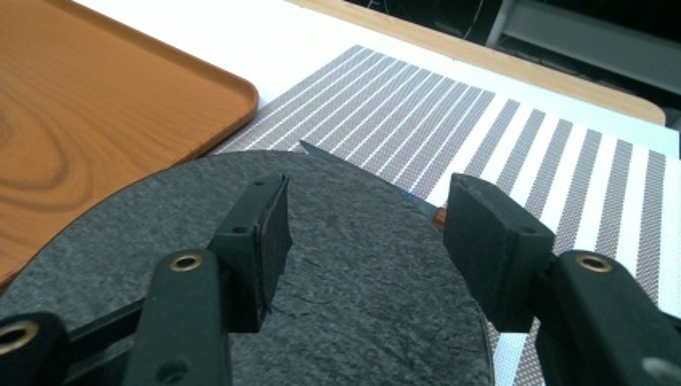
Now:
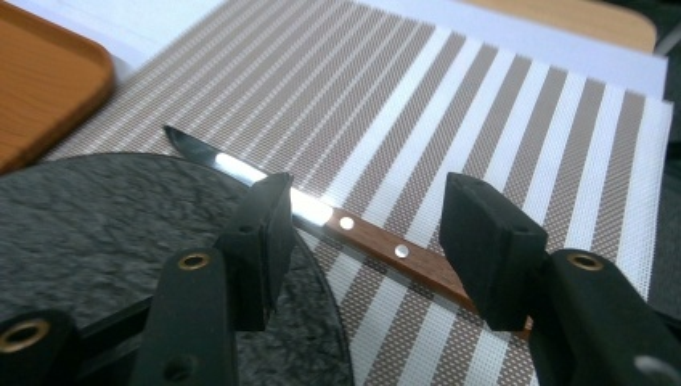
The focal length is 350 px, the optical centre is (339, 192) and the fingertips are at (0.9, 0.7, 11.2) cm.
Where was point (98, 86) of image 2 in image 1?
[246, 109]
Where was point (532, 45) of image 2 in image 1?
[572, 113]
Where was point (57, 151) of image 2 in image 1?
[219, 149]
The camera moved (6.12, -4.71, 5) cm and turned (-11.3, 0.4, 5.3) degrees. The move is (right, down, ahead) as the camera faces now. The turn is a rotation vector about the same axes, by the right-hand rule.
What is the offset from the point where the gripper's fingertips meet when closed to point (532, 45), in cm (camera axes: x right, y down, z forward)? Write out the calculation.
Same point in image 1: (572, 113)
Lens distortion: small
Corrected for the turn = (572, 113) rotated by (11.3, -0.4, -5.3) degrees = (573, 13)
Shift in x = 573 - 532 = 41 px
Pixels from centre = 573 - 339 = 234 px
Depth = (focal length * move right - pixels from centre * move ahead) / shift = (350 * 6.12 - 234 * 5) / 41 = (2142 - 1170) / 41 = 972 / 41 = 23.7 cm
Right of the camera ≈ 13.2 cm
Down from the camera ≈ -10.1 cm
From the fingertips = (right, down, depth) - fingertips = (13.2, -10.1, 23.7) - (0.9, 0.7, 11.2) = (12.3, -10.8, 12.5) cm
Would closing now pinch that exact spot? no
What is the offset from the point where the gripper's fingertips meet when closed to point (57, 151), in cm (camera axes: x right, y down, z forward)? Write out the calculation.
Same point in image 1: (219, 149)
Lens distortion: small
Corrected for the turn = (219, 149) rotated by (11.3, -0.4, -5.3) degrees = (204, 88)
Shift in x = 204 - 57 = 147 px
Pixels from centre = 204 - 339 = -135 px
Depth = (focal length * move right - pixels from centre * move ahead) / shift = (350 * 6.12 - (-135) * 5) / 147 = (2142 - (-675)) / 147 = 2817 / 147 = 19.2 cm
Right of the camera ≈ -15.7 cm
Down from the camera ≈ -2.3 cm
From the fingertips = (right, down, depth) - fingertips = (-15.7, -2.3, 19.2) - (0.9, 0.7, 11.2) = (-16.6, -3.0, 8.0) cm
Would closing now pinch that exact spot? no
